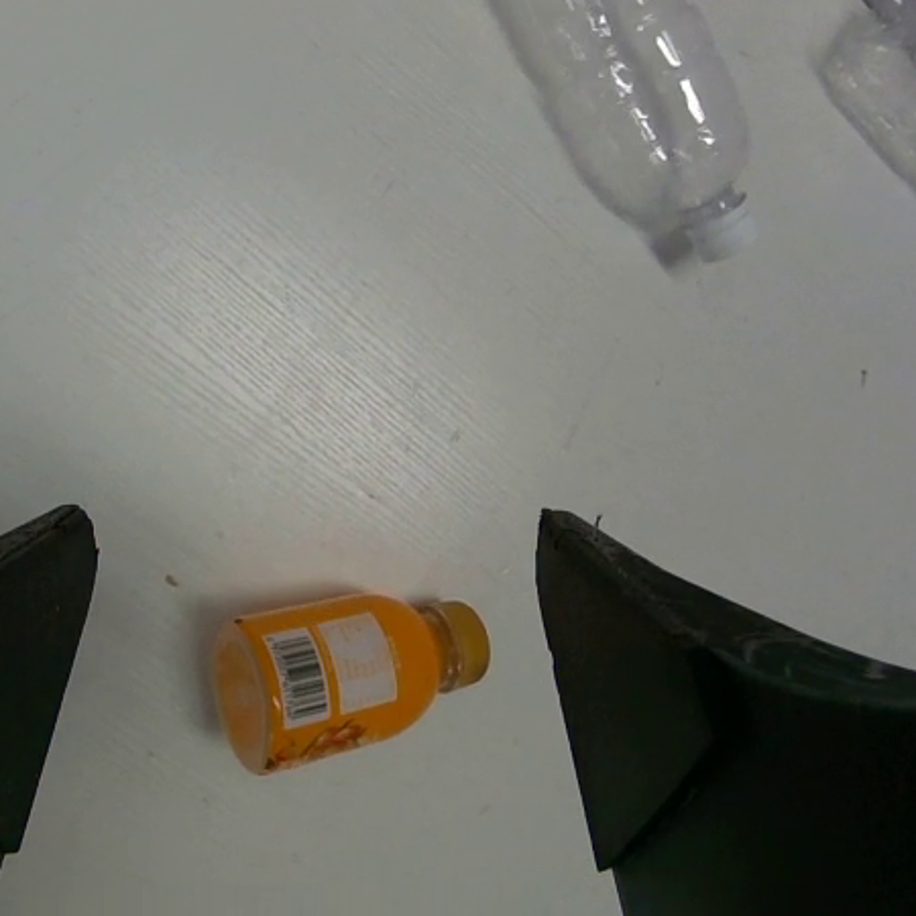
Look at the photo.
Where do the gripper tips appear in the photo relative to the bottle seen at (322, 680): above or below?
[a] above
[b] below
[a] above
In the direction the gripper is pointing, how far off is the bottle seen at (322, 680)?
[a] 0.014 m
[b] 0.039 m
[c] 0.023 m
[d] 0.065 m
[b] 0.039 m
